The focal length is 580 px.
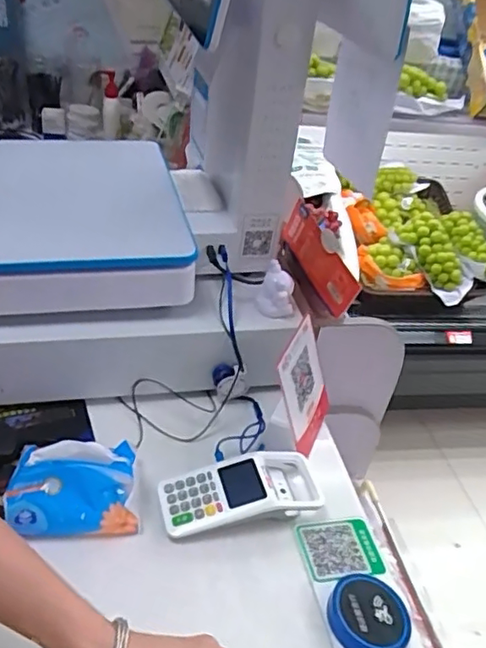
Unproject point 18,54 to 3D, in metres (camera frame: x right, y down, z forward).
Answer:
(-0.441, -0.524, 1.137)

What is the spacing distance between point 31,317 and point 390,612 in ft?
1.589

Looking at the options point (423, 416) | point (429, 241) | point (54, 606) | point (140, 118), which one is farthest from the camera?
point (423, 416)

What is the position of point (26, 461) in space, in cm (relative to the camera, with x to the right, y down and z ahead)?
(-21.4, 13.7, 55.5)

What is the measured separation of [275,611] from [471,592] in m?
1.220

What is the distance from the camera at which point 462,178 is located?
186.0 cm

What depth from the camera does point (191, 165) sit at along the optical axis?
90.9cm

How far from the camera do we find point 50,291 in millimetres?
637

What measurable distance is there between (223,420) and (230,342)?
0.319 ft

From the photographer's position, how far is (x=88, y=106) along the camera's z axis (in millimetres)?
1184

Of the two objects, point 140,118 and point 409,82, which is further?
point 409,82

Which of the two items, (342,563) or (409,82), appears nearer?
(342,563)

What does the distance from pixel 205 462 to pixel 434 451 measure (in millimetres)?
1264

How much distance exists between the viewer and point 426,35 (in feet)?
4.283

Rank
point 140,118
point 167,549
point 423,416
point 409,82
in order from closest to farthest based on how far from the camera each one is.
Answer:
point 167,549 < point 140,118 < point 409,82 < point 423,416

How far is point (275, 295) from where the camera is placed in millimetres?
715

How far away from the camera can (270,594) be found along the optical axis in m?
0.564

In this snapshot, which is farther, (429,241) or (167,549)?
(429,241)

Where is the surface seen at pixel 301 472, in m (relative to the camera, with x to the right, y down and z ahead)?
(0.067, 0.176, 0.680)

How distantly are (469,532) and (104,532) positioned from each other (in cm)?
125.1

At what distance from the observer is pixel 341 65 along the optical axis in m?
0.687

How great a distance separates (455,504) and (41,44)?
149.5 cm

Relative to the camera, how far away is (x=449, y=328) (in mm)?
1545
